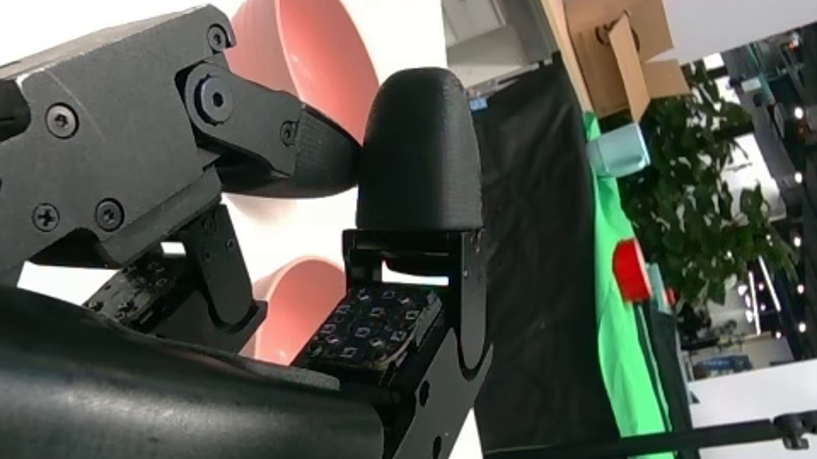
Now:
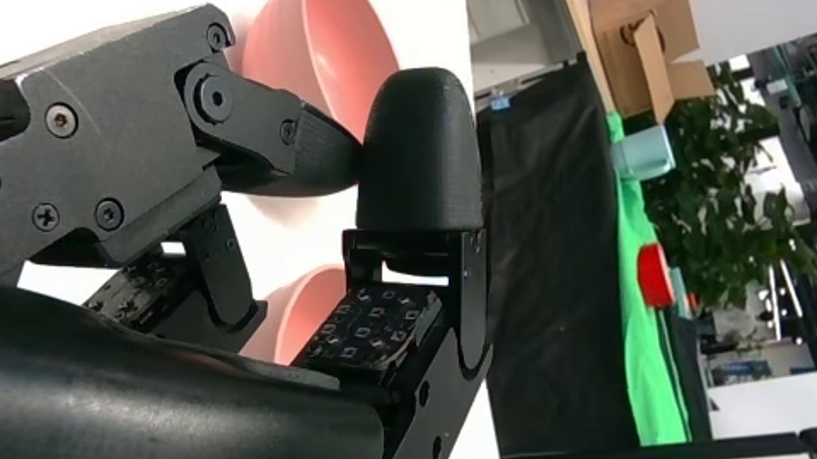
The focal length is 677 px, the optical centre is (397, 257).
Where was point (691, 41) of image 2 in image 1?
[665, 41]
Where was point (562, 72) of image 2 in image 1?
[537, 72]
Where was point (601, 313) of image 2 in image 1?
[580, 308]
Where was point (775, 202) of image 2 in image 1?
[751, 198]
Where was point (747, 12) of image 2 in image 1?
[719, 12]
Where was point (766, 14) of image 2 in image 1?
[738, 13]
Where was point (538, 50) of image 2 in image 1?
[514, 51]
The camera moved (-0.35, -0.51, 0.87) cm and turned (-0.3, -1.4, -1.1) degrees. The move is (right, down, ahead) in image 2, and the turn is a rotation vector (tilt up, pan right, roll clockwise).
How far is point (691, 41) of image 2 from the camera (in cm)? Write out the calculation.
Same point in image 1: (665, 41)
Lens distortion: small
Without the rotation = (665, 41) rotated by (0.3, 1.4, 1.1) degrees = (689, 40)
Disparity in x = 689 - 691 = -2 px, too small to triangulate
Depth by eye ≈ 225.2 cm
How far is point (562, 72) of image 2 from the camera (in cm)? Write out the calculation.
Same point in image 1: (537, 72)
Lens distortion: small
Without the rotation = (537, 72) rotated by (0.3, 1.4, 1.1) degrees = (558, 70)
Disparity in x = 558 - 562 = -4 px, too small to triangulate
Depth by eye ≈ 118.5 cm
